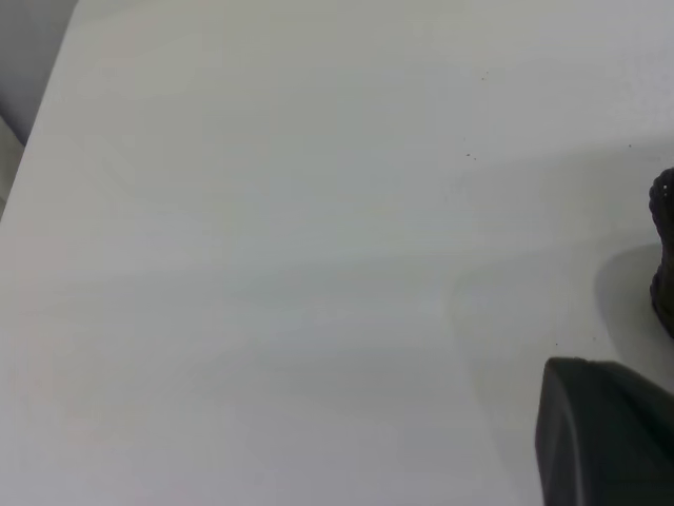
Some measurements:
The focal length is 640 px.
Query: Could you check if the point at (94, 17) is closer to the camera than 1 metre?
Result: yes
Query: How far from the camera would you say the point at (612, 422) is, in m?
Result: 0.102 metres
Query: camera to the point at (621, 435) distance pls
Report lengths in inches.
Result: 3.9 inches
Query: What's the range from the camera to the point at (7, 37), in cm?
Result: 69.3 centimetres
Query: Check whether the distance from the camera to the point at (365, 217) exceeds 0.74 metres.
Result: no
